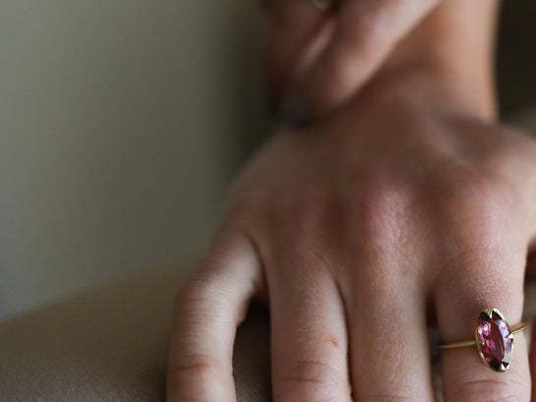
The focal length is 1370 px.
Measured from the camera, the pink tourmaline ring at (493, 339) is 26.3 centimeters away.
